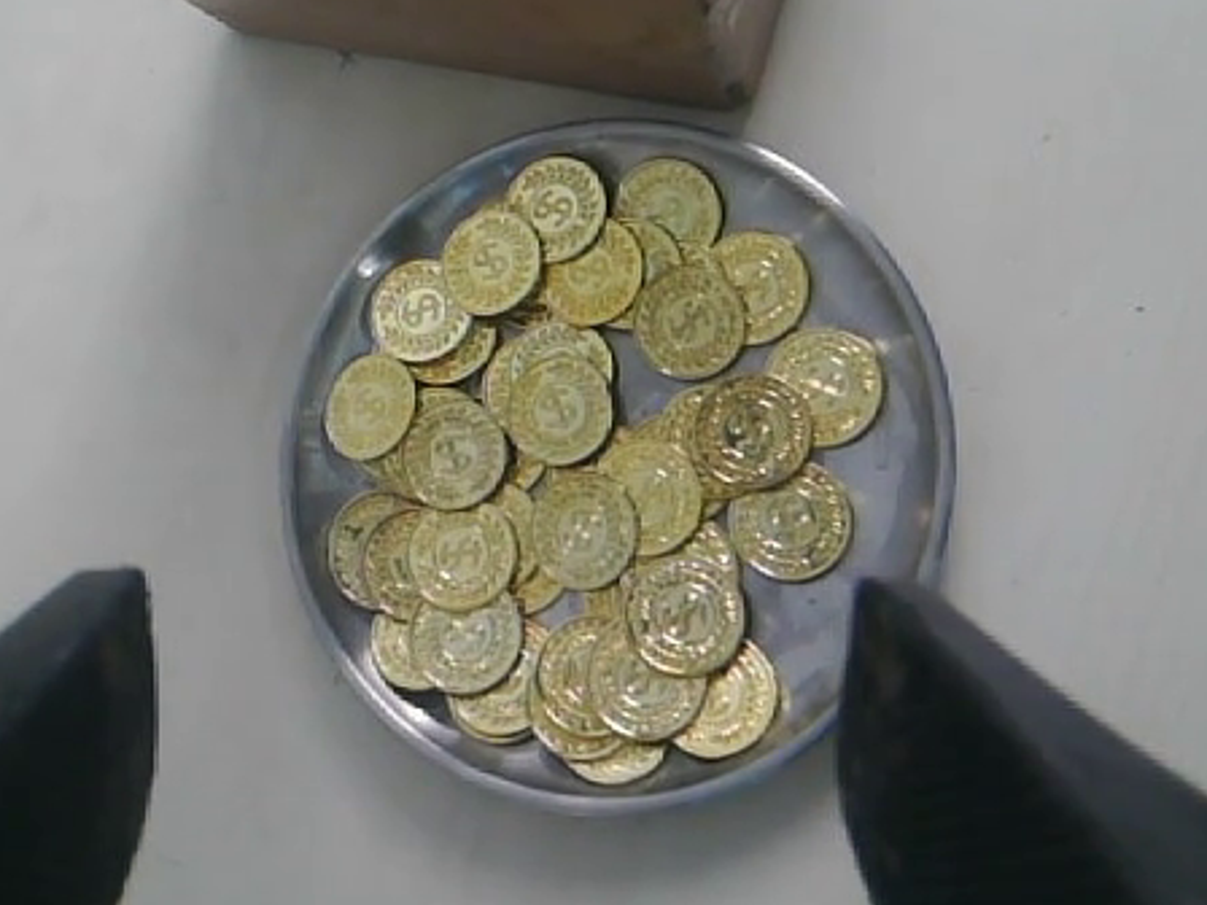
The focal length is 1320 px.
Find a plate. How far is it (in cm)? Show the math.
Location: (895, 472)
Edge pixels: (412, 742), (817, 181)
Apparent size = √((817 − 412)² + (742 − 181)²) = 692 px
True size ≈ 20.0 cm
Depth = focal length × true size / apparent size = 1320 × 20.0 / 692 = 38.2 cm
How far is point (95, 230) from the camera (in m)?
0.48
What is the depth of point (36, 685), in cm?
9.3
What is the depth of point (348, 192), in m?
0.45
